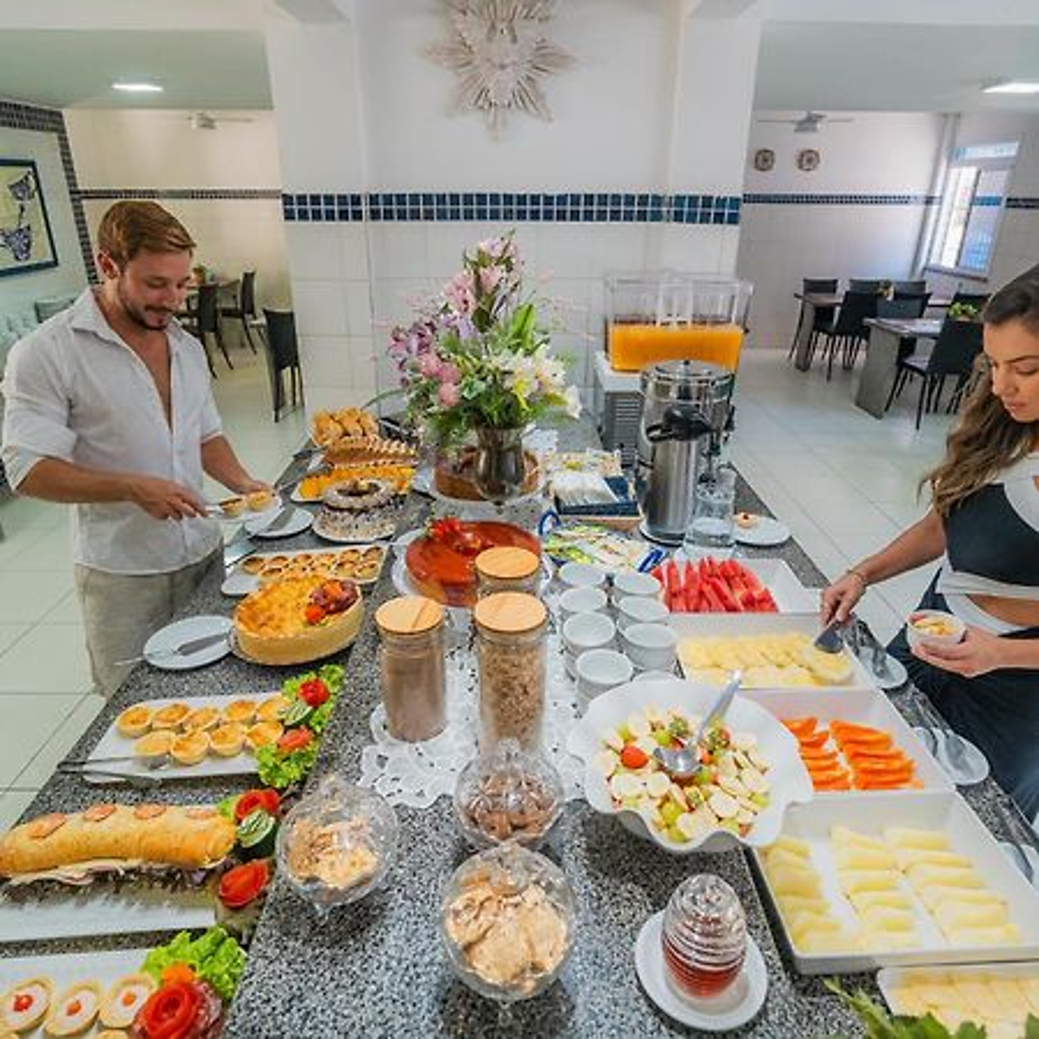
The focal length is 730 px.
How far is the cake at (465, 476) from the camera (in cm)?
182.8
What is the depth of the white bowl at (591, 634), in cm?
142.4
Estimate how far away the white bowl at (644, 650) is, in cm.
138.6
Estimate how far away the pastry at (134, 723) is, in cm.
144.0
